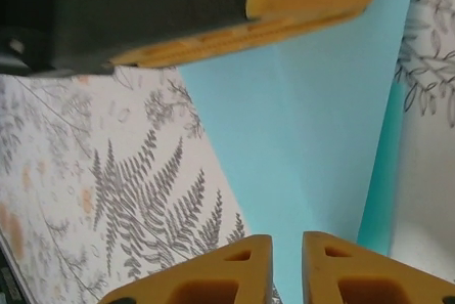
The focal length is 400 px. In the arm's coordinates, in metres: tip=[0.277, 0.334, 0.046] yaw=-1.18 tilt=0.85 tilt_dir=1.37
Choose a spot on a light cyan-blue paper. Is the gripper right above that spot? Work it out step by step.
Light cyan-blue paper: pixel (291, 110)
Going straight down, the gripper lands at: (356, 224)
Error right in the picture ~ -0.023 m
Error up in the picture ~ 0.032 m
Picture right, in the arm's axes = (cos(yaw), sin(yaw)) = (cos(-1.18), sin(-1.18)) = (0.381, -0.925)
Picture up, in the arm's axes = (-sin(yaw), cos(yaw)) = (0.925, 0.381)
Move = error right * picture right + error up * picture up = -0.023 * (0.381, -0.925) + 0.032 * (0.925, 0.381) = (0.021, 0.033) m
Target = tip + move = (0.277, 0.334) + (0.021, 0.033) = (0.298, 0.367) m
Distance to move = sqrt(0.021**2 + 0.033**2) = 0.039 m
Lined up (within 0.02 m)? 0.039 >= 0.02, so no
